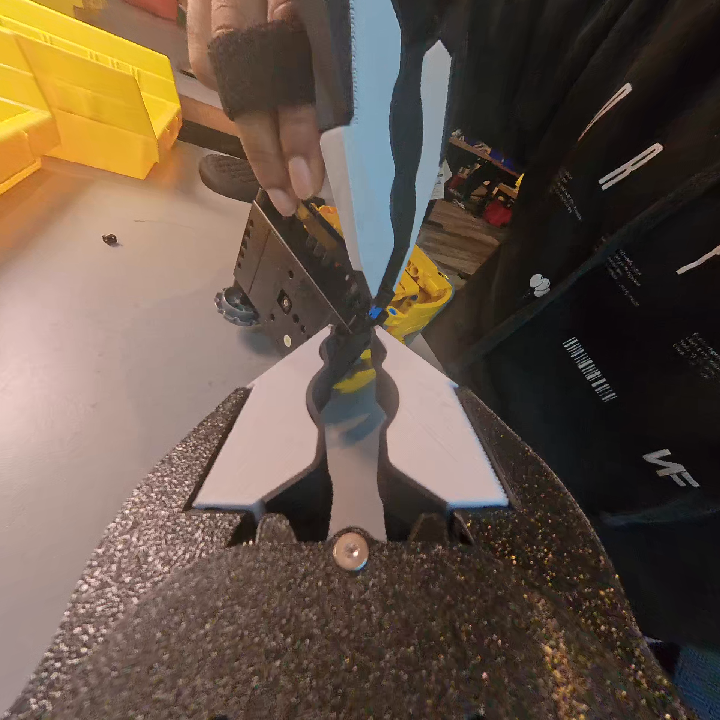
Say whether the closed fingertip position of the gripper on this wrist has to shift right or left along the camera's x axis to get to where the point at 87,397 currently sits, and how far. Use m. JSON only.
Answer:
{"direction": "left", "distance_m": 0.154}

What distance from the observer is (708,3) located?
0.17m

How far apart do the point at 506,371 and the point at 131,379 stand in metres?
0.27

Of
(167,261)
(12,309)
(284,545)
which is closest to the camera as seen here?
(284,545)

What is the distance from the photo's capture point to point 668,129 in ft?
0.60

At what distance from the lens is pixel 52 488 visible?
0.451 feet

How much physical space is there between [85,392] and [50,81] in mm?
335

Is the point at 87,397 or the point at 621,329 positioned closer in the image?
the point at 87,397

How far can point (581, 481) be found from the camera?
20.7cm

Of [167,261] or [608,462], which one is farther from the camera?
[167,261]

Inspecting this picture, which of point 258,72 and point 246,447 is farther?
point 258,72

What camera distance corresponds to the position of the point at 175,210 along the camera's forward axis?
0.35 m

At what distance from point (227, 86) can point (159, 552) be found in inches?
5.75

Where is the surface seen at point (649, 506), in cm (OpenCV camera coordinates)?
(17.4, 8.8, 18.1)

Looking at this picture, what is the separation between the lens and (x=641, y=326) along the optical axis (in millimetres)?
186

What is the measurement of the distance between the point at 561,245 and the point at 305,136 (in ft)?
0.67

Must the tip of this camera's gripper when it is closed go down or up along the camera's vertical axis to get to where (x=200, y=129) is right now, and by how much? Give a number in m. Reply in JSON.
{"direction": "up", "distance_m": 0.380}

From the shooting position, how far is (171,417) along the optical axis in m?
0.18

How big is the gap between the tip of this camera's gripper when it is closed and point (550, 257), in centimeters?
17.8

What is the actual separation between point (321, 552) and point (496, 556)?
3.2cm

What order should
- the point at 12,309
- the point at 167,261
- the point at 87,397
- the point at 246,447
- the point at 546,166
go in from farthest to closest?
the point at 167,261 > the point at 546,166 > the point at 12,309 > the point at 87,397 > the point at 246,447

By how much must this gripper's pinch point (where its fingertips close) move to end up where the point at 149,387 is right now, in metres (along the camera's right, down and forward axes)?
(-0.131, 0.031, 0.035)

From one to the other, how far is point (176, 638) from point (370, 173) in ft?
0.42

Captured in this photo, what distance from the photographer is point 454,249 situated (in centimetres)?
310.9

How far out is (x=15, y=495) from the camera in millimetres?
132

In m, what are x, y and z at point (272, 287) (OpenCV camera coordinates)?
(-0.051, -0.042, 0.177)

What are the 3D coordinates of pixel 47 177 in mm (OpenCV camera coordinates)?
(-314, -183, 304)
